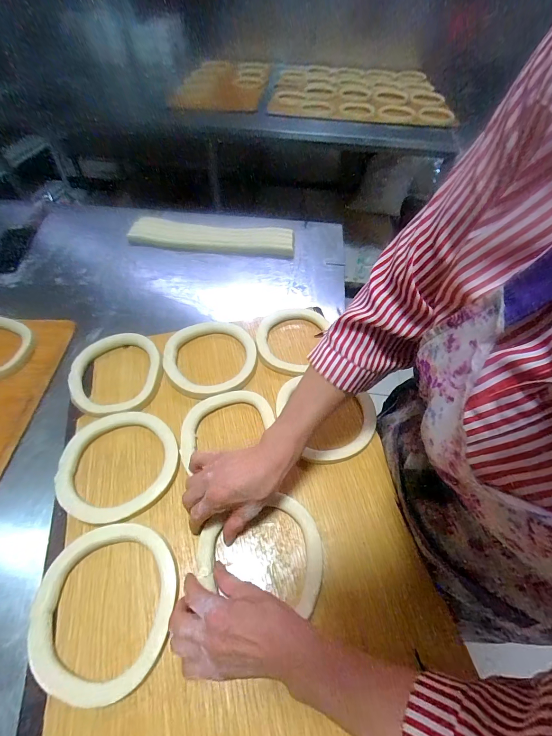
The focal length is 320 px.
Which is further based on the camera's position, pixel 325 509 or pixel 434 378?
pixel 325 509

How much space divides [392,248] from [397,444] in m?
0.242

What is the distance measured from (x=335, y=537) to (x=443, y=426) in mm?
252

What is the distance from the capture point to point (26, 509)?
43.6cm

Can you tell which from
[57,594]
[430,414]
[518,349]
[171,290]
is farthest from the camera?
[171,290]

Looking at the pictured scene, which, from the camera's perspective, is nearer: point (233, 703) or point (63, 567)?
point (233, 703)

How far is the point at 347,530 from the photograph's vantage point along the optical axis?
41.1 cm

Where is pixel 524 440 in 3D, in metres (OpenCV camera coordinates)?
(0.150, 0.044, 0.194)

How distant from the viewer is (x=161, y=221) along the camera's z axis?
0.830 meters

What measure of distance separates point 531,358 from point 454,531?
229 millimetres

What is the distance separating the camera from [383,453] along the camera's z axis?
1.534 feet

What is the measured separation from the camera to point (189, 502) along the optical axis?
38.2cm

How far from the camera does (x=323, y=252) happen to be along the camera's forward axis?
791 millimetres

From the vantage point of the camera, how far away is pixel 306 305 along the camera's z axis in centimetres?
73.0

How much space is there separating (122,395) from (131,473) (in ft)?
0.430

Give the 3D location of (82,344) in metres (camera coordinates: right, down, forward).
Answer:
(-0.368, -0.046, 0.612)

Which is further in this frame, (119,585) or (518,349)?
(119,585)

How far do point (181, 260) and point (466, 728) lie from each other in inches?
32.74

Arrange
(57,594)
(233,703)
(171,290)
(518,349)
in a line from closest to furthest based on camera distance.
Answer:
1. (518,349)
2. (233,703)
3. (57,594)
4. (171,290)

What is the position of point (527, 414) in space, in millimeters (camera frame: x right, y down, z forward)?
(149, 28, 192)

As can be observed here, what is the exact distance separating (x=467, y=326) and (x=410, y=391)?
0.740 ft

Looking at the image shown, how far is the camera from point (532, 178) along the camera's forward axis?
0.184 meters

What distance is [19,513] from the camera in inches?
17.04
